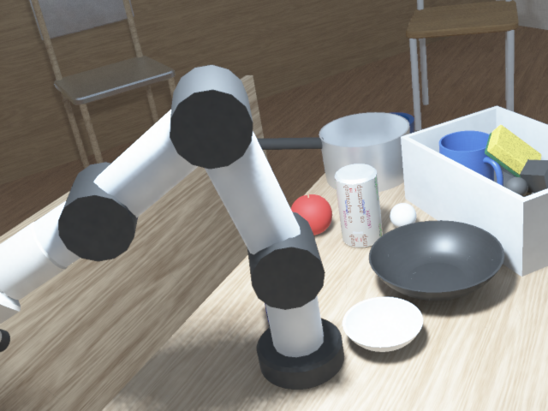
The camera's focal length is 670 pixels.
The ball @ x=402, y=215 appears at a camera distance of 1.075m.
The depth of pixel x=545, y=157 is 1.102m.
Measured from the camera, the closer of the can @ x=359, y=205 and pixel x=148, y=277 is the can @ x=359, y=205.
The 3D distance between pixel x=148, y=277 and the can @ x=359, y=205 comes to 0.514m.
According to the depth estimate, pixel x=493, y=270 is 0.912m from the camera.
